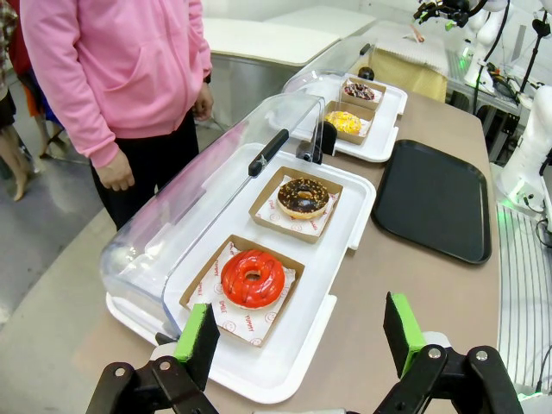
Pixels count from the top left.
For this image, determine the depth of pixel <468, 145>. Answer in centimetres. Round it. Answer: The depth is 79 centimetres.
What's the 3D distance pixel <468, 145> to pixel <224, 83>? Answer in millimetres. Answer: Around 1979 millimetres, point to point.
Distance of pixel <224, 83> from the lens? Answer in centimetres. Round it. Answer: It's about 231 centimetres away.
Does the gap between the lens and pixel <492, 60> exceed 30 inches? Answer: yes
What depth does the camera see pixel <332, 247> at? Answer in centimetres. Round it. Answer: About 52 centimetres.
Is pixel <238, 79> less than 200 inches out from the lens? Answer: yes
